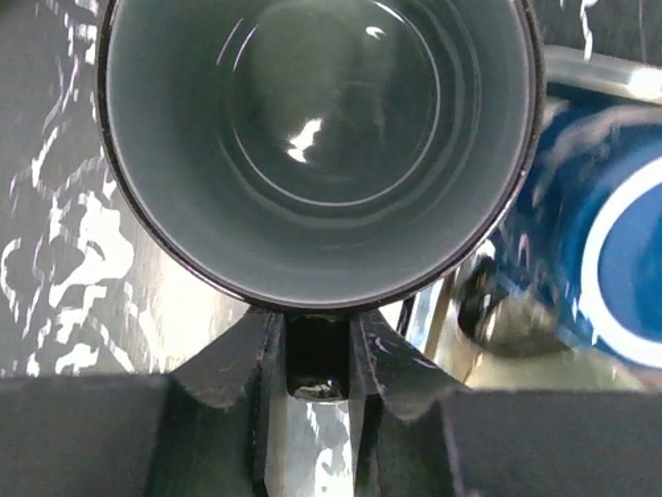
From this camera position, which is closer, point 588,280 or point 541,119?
point 541,119

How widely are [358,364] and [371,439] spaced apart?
0.052 feet

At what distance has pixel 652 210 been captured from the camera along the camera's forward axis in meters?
0.154

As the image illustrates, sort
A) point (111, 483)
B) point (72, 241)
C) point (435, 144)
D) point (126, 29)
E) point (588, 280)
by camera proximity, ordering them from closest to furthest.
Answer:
point (111, 483), point (126, 29), point (435, 144), point (588, 280), point (72, 241)

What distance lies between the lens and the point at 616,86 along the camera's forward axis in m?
0.212

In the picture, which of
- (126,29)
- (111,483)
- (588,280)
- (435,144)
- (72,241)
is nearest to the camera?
(111,483)

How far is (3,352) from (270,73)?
0.739 ft

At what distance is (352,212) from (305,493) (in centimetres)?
22.0

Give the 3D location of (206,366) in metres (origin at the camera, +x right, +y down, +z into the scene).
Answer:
(-0.020, 0.019, 0.085)

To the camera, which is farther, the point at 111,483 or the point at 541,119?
the point at 541,119

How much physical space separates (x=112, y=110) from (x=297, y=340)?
0.064m

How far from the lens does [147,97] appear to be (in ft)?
0.340

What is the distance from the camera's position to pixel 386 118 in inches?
4.72

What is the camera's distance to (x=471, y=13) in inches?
3.98

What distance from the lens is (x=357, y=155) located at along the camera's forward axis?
0.123 meters

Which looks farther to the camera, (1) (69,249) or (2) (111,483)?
(1) (69,249)

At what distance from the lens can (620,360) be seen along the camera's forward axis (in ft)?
0.551

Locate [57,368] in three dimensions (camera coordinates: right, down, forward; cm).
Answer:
(-13.9, 6.1, 26.2)

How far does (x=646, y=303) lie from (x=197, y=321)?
191 mm

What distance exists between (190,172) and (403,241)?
0.160ft

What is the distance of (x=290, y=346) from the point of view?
122 mm

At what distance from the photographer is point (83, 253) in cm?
24.4

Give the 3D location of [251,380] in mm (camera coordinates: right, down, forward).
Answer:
(-12, 20, 79)
